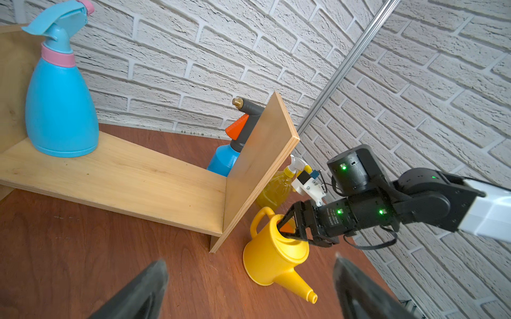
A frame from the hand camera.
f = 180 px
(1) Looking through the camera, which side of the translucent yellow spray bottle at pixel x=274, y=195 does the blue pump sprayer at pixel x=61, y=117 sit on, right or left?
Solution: left
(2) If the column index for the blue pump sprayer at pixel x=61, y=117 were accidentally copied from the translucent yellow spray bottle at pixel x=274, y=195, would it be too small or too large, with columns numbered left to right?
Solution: too large
